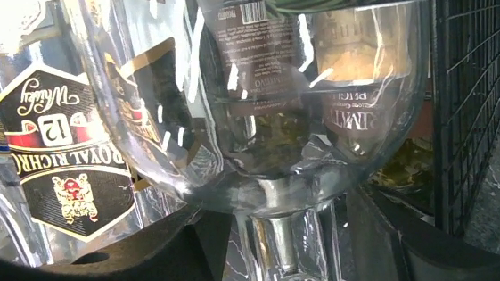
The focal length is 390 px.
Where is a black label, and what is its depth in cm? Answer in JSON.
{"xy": [72, 171], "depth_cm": 14.7}
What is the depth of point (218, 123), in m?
0.084
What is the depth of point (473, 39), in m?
0.134
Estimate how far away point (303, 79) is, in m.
0.082
